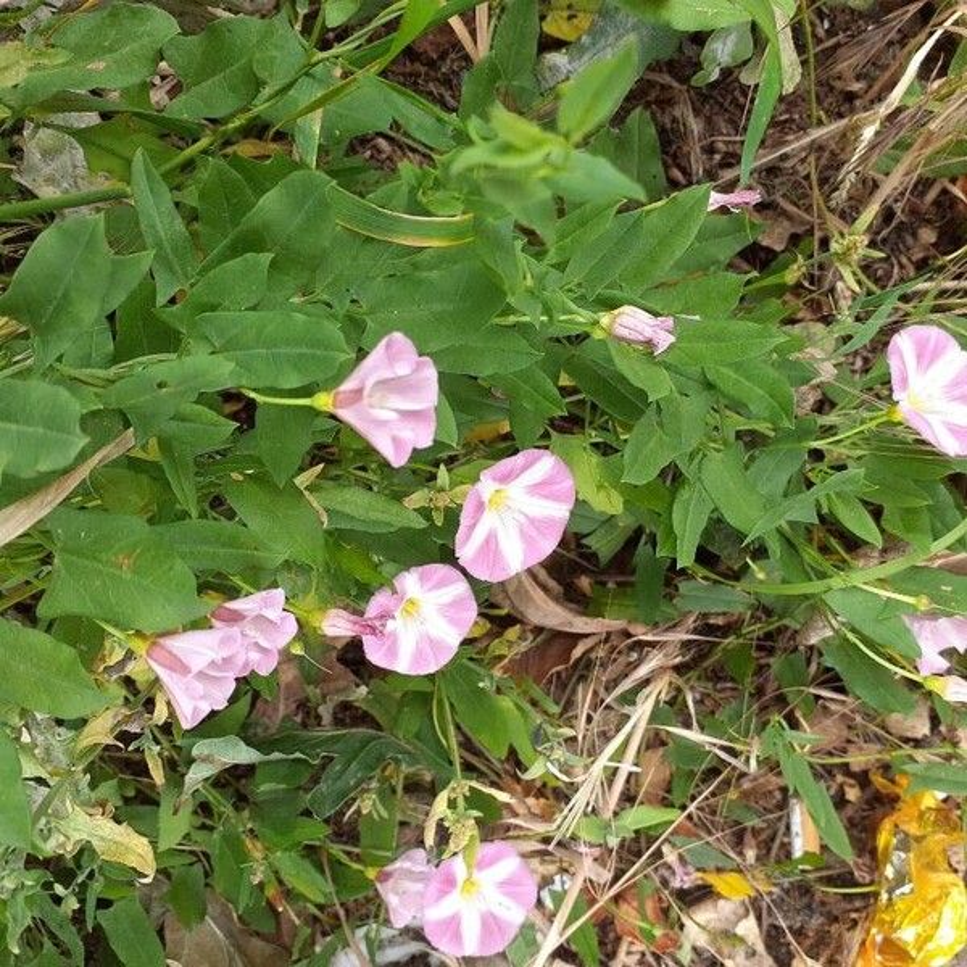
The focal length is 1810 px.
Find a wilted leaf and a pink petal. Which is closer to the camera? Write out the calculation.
Wilted leaf: pixel (108, 838), depth ≈ 38.8 cm
Pink petal: pixel (390, 398), depth ≈ 31.7 cm
Compare the depths: 31.7 < 38.8
Answer: pink petal
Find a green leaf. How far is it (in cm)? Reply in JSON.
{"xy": [118, 574], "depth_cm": 32.9}
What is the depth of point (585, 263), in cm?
36.1
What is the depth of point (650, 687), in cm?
50.3
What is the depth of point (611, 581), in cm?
49.9
